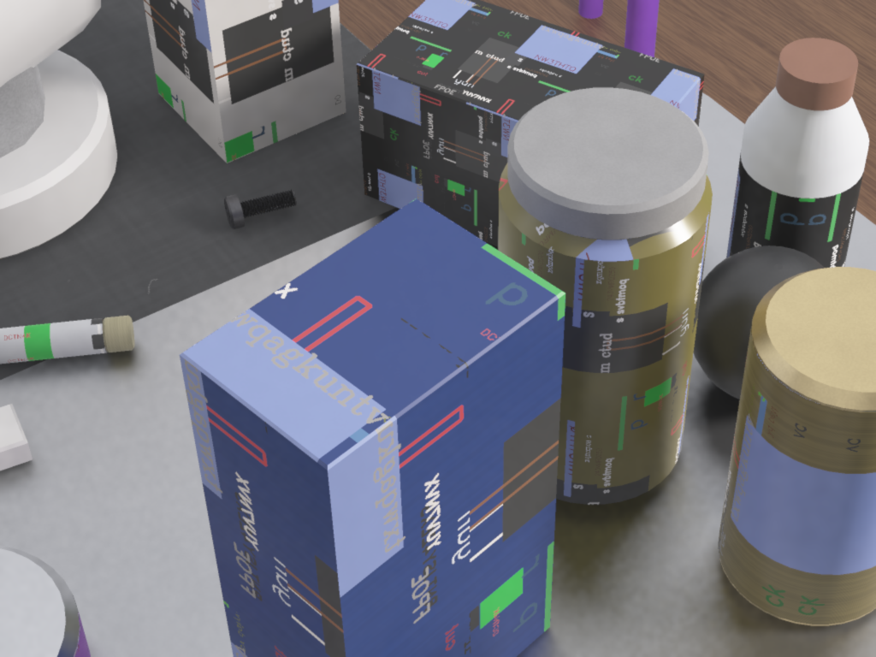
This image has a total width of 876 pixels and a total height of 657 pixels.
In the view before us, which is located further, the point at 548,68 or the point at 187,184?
the point at 187,184

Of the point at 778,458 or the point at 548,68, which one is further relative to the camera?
the point at 548,68

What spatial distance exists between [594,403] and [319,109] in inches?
10.92

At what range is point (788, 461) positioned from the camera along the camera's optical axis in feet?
1.832

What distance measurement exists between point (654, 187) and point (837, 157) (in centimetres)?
13.9

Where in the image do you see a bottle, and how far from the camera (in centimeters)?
(802,157), 66.4 centimeters

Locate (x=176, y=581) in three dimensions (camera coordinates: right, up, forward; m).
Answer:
(-0.098, -0.094, 0.634)

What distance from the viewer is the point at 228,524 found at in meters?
0.526

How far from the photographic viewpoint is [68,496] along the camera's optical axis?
665 millimetres

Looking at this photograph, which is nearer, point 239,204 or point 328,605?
point 328,605

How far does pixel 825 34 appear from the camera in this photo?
1.943 metres

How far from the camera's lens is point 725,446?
2.222 ft

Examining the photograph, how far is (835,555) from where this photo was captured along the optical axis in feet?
1.907

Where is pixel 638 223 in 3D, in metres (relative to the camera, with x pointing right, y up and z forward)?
(0.066, 0.034, 0.555)

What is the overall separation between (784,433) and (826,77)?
6.56 inches

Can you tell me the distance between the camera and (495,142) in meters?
0.722

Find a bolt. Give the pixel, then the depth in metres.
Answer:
[256, 206], 0.774 metres

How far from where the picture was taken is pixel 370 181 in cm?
78.3

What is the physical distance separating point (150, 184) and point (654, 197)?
12.72 inches
